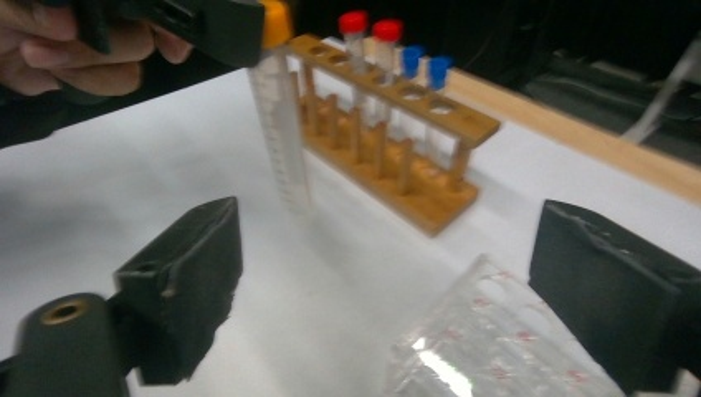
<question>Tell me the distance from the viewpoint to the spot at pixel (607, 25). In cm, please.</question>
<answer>177.0</answer>
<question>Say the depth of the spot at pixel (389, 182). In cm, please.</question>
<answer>32.9</answer>
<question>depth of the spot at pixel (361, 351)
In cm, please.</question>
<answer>23.4</answer>
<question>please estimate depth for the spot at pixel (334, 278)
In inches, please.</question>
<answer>10.8</answer>
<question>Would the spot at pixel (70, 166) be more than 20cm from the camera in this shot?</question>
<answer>yep</answer>
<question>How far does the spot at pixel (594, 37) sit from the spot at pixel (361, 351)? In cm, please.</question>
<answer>223.0</answer>
